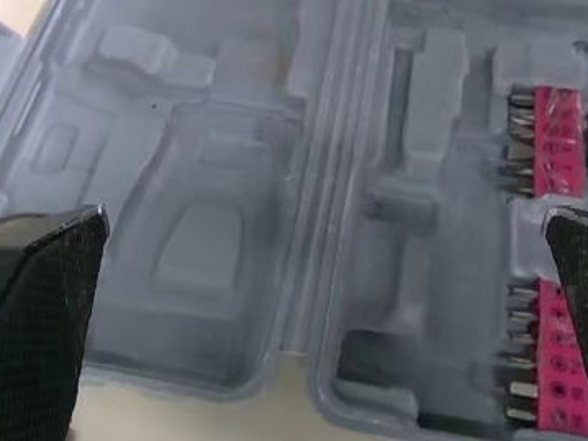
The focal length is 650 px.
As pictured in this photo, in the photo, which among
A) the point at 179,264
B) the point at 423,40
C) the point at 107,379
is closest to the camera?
the point at 107,379

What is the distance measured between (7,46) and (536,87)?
7.96 inches

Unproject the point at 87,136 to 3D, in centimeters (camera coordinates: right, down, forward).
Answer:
(-7.8, -3.2, 23.7)

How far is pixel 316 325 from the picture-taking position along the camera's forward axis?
196 millimetres

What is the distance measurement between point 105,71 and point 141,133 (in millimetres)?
35

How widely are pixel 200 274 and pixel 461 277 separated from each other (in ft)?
0.285

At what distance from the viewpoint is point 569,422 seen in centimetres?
18.8

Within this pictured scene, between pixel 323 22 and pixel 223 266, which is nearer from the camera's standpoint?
pixel 223 266

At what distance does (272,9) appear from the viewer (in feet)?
0.891

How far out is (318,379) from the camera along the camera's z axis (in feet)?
0.617

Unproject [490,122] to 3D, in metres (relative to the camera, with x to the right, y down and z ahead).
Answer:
(0.074, -0.037, 0.242)

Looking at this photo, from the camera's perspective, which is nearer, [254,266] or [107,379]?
[107,379]

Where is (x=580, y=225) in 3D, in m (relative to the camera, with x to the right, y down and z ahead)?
(0.042, 0.001, 0.094)

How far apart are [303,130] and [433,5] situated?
86 millimetres

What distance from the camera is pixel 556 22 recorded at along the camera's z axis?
0.265m

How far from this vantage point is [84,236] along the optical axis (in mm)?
90

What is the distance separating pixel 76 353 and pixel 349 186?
0.475 ft

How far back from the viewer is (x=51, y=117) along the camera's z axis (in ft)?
0.789

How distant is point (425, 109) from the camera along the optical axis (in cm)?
23.7

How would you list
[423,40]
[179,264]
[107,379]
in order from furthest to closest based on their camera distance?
[423,40] > [179,264] > [107,379]

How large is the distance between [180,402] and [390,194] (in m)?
0.099

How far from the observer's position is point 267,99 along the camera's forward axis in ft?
0.807

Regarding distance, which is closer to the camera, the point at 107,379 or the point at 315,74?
the point at 107,379
